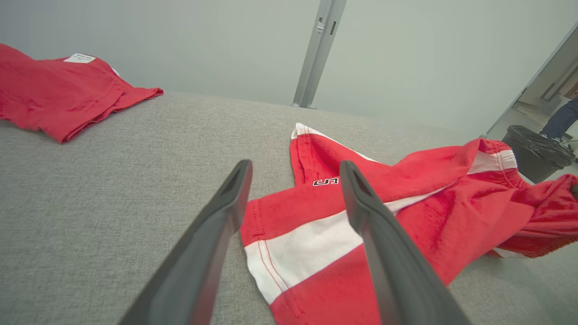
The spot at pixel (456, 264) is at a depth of 16 centimetres.
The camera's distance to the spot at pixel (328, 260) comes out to 17 centimetres.
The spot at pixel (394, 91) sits 82 centimetres from the camera.
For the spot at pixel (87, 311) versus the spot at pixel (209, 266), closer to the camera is the spot at pixel (209, 266).
